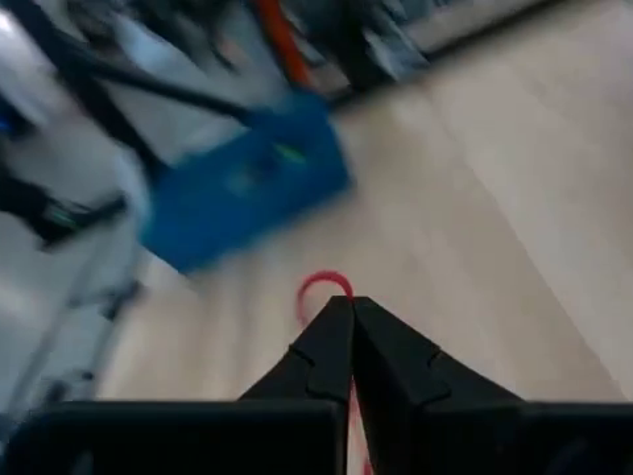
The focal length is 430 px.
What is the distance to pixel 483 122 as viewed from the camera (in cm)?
44.8

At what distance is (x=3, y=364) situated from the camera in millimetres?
2151

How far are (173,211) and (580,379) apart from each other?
1.550ft

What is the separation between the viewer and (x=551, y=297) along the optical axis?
0.909 ft

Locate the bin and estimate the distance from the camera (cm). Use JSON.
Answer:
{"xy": [245, 198], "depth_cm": 44.6}

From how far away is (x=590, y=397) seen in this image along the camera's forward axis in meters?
0.227

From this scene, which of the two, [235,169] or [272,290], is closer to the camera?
[272,290]

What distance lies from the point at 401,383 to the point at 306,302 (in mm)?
311

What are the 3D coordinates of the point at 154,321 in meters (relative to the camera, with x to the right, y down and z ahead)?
(-0.175, 0.090, 0.456)

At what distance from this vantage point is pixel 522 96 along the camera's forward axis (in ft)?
1.473

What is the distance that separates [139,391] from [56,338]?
2.089 meters

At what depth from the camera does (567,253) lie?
0.294 m

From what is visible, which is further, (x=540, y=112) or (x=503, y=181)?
(x=540, y=112)

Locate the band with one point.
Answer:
(325, 285)

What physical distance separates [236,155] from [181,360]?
0.294 meters

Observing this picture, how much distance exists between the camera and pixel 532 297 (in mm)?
283

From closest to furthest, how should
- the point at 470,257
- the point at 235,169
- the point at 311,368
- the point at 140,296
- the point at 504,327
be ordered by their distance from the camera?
the point at 311,368, the point at 504,327, the point at 470,257, the point at 140,296, the point at 235,169

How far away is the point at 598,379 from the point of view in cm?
23.1

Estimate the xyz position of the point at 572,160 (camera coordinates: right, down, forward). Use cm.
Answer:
(21.0, -6.3, 35.3)
